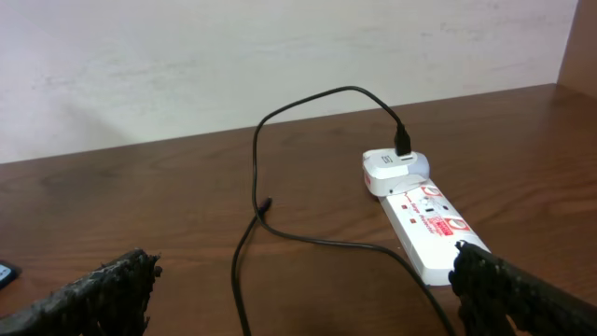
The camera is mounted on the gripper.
To center on the white adapter @ [392, 171], the arm must translate right.
In the gripper's forward direction, the gap from the tips to the power strip @ [431, 224] measures 164 mm.
